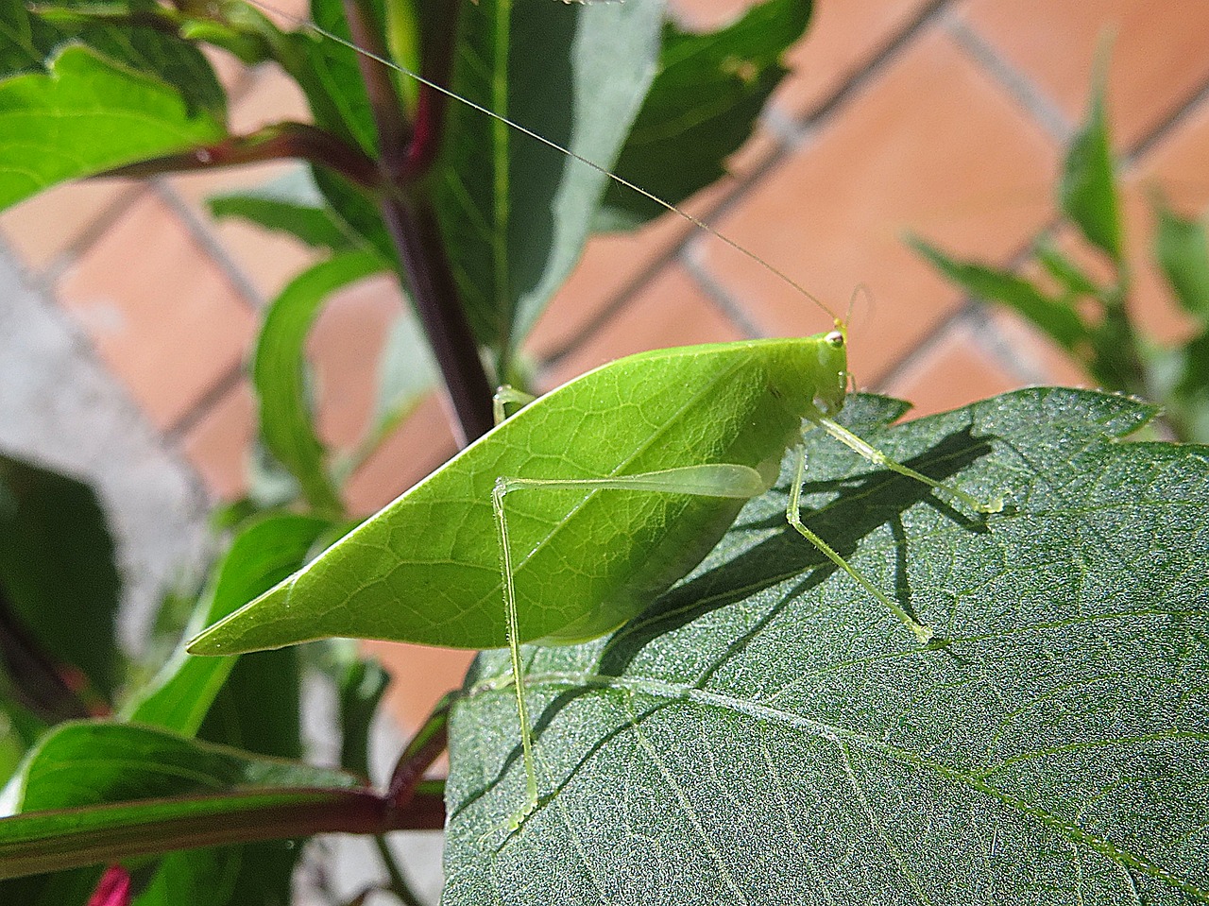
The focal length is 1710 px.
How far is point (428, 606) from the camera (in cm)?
37.4
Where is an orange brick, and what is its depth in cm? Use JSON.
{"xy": [886, 195], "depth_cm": 101.7}
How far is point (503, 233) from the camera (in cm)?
45.6
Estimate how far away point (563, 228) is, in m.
0.436
